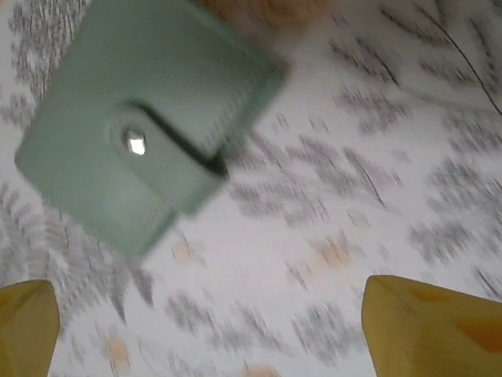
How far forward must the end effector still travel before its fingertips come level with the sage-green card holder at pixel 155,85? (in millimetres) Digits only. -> 79
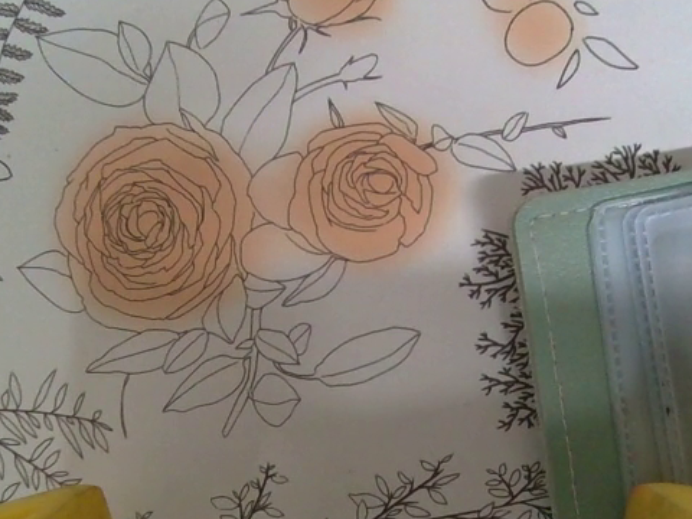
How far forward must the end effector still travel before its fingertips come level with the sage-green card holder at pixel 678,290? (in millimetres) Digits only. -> 12
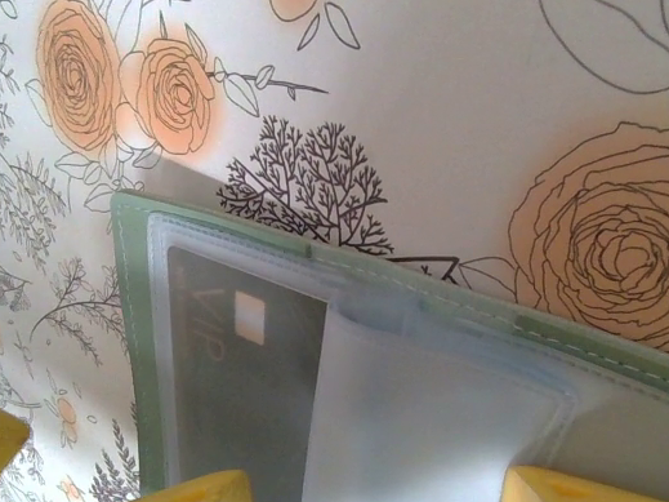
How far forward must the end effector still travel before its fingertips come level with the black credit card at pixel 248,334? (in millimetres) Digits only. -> 29
